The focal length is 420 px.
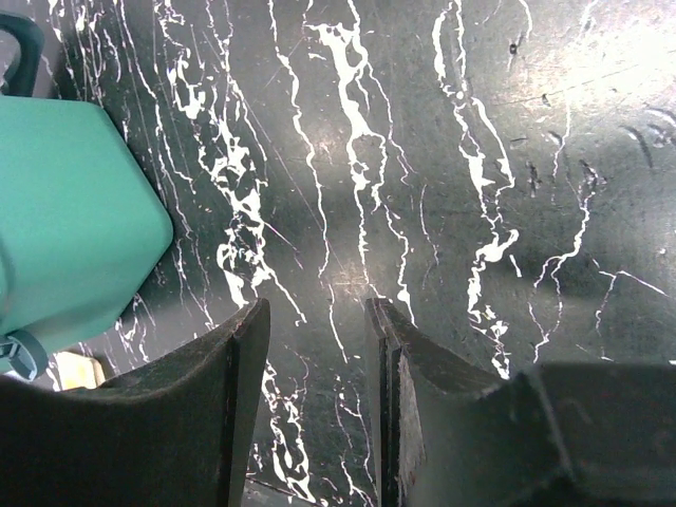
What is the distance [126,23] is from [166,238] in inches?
6.44

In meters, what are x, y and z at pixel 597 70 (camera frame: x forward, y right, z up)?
(0.160, 0.101, 0.073)

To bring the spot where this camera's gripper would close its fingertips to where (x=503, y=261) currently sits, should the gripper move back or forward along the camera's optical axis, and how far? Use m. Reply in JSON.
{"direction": "forward", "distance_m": 0.050}

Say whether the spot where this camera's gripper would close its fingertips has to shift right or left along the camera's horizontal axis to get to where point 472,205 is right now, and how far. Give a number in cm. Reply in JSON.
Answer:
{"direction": "right", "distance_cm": 7.3}

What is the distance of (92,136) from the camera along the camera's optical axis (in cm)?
32.4

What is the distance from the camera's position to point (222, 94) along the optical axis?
27.3 cm

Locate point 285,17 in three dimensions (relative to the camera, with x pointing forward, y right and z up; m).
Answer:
(0.231, -0.030, 0.135)

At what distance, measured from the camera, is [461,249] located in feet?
0.685

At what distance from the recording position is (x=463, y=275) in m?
0.212

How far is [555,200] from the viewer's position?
17.9cm

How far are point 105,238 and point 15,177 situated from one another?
64 millimetres

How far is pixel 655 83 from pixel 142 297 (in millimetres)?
405

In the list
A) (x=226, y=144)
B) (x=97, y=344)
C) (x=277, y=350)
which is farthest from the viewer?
(x=97, y=344)

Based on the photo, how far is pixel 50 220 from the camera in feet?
0.873

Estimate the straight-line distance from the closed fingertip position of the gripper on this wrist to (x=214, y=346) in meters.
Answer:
0.059

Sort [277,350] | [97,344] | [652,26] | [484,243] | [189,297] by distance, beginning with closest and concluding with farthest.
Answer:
[652,26] < [484,243] < [277,350] < [189,297] < [97,344]

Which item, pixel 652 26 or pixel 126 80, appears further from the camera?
pixel 126 80

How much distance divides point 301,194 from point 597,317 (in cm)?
16.9

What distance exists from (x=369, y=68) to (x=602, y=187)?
123mm

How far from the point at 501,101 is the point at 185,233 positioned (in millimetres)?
252

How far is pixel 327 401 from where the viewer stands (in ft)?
0.952

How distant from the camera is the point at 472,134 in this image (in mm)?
192

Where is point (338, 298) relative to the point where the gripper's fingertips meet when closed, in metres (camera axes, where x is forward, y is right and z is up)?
(0.112, 0.008, -0.009)

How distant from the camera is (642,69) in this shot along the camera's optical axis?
0.500ft

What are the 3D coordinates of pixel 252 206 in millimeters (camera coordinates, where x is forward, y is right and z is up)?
(283, -58, 35)

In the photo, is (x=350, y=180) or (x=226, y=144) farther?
(x=226, y=144)
